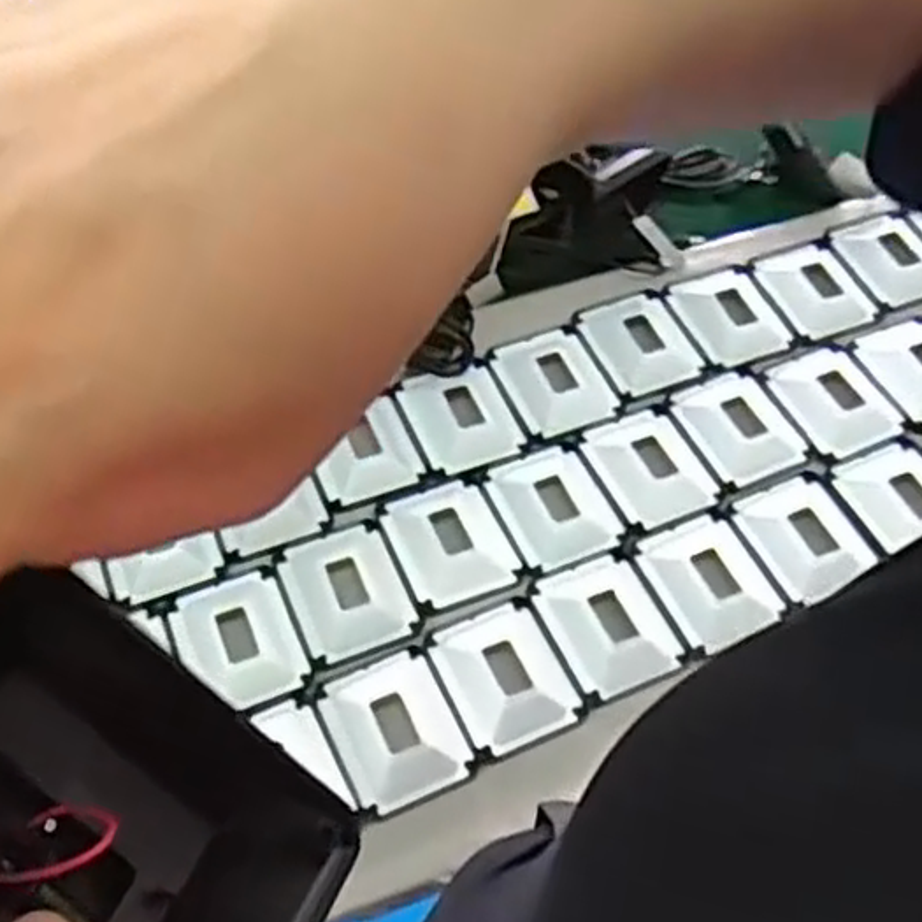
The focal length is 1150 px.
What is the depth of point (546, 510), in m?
0.703
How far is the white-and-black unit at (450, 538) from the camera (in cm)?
68.8
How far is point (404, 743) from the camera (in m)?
0.615
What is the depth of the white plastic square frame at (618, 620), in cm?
66.3
